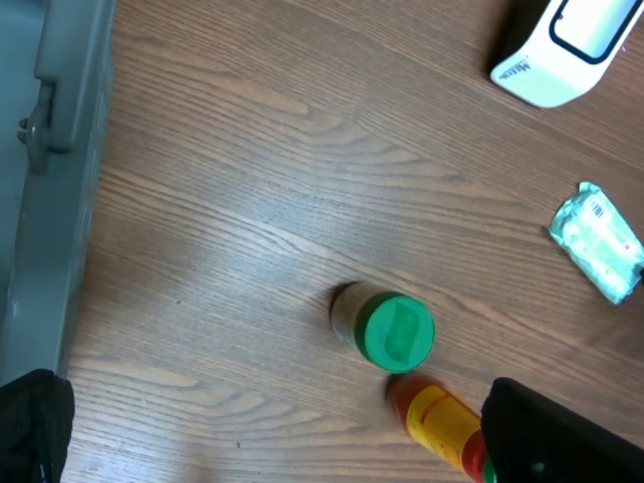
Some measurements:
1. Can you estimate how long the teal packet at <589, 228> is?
Probably 12.2 centimeters.
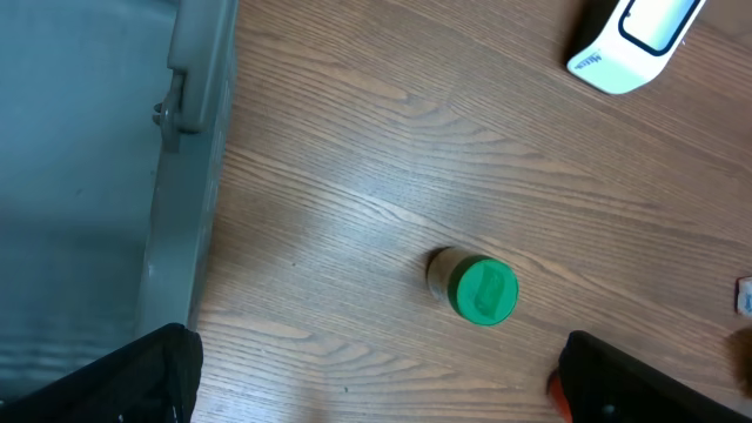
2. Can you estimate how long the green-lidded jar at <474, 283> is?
Probably 9.8 centimeters.
